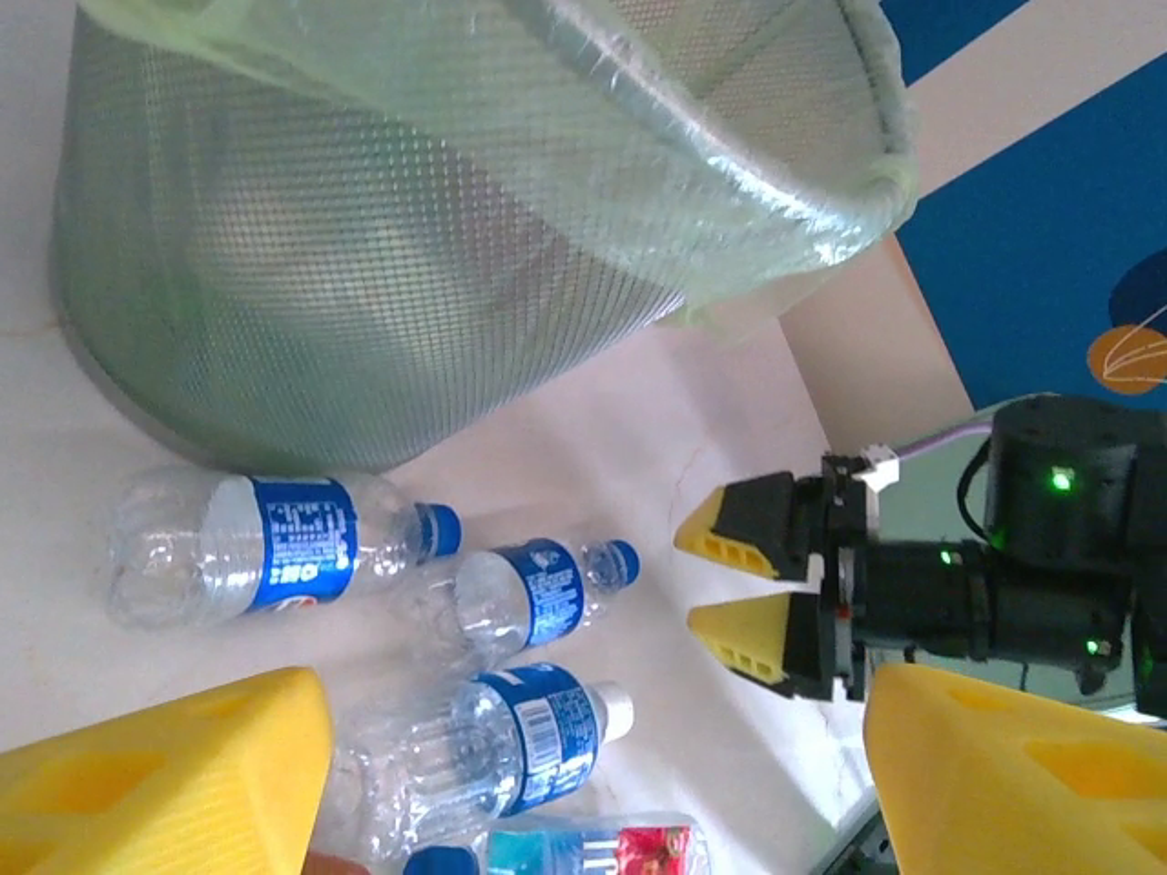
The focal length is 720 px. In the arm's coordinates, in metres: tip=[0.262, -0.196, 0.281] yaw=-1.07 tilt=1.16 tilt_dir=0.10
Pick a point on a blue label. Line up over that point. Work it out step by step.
Blue label: pixel (305, 514)
Spot straight below the gripper: (127, 813)
Error right in the picture ≈ 0.021 m
Error up in the picture ≈ 0.106 m
Picture right, in the arm's axes = (cos(yaw), sin(yaw)) = (cos(-1.07), sin(-1.07)) = (0.480, -0.877)
Picture up, in the arm's axes = (-sin(yaw), cos(yaw)) = (0.877, 0.480)
Move = error right × picture right + error up × picture up = 0.021 × (0.480, -0.877) + 0.106 × (0.877, 0.480) = (0.103, 0.032) m
Target = tip + move = (0.262, -0.196) + (0.103, 0.032) = (0.365, -0.164) m
Distance to move = √(0.103² + 0.032²) = 0.108 m
Lined up already (within 0.02 m)? 0.108 ≥ 0.02, so no
